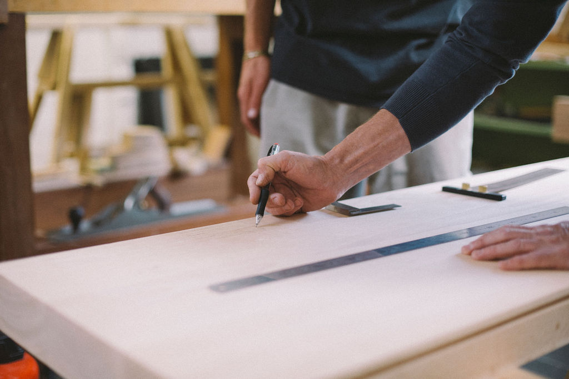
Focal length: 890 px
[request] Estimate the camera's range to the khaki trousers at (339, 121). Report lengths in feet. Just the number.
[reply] 5.4
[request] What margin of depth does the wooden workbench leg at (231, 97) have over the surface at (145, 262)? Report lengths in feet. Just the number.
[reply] 5.1
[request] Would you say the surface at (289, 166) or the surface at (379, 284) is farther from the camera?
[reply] surface at (289, 166)
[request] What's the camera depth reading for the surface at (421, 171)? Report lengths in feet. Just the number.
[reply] 5.6
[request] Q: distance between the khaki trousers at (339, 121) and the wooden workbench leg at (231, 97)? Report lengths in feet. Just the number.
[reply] 3.6
